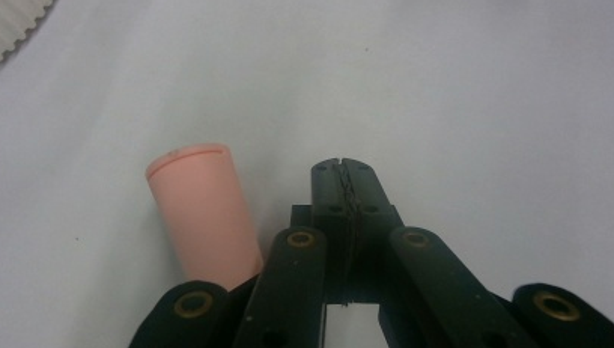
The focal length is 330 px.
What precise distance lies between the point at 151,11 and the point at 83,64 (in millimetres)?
43

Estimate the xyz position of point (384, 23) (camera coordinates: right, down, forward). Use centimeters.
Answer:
(3.9, -7.6, 16.4)

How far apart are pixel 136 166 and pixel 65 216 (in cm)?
3.6

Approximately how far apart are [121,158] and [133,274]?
5.2 centimetres

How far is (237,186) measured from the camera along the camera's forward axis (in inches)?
4.44

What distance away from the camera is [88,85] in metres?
0.158

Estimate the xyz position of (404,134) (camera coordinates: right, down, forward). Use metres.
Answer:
(0.044, -0.018, 0.147)

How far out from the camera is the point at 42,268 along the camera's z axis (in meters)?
0.134

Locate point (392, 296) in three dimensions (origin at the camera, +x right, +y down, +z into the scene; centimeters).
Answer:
(1.9, 2.7, 7.3)

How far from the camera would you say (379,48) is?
160mm

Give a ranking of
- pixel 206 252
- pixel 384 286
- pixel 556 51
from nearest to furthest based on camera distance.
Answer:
pixel 384 286
pixel 206 252
pixel 556 51

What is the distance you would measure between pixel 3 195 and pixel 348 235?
0.157m

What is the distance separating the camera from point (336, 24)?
0.539 feet

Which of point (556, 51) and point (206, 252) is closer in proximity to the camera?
point (206, 252)

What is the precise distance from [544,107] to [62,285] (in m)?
0.224

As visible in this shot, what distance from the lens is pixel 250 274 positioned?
0.349ft

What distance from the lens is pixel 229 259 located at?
10.3 centimetres

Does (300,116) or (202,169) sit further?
(300,116)

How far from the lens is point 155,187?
0.351ft

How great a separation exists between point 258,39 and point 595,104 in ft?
0.532

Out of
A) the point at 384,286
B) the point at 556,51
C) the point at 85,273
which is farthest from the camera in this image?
the point at 556,51

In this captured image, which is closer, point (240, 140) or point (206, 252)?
point (206, 252)

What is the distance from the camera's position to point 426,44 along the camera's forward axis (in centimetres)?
16.0
